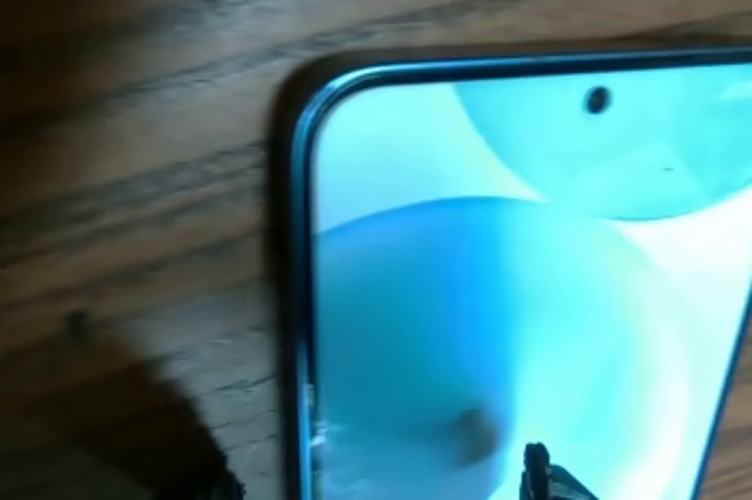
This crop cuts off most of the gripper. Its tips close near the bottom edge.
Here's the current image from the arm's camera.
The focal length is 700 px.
If the jaws kept going straight ahead, would they pass within 1 in of the phone at (554, 268)?
no

Forward gap along the gripper's pointing direction between gripper tips and the phone at (554, 268), in inches?
0.6

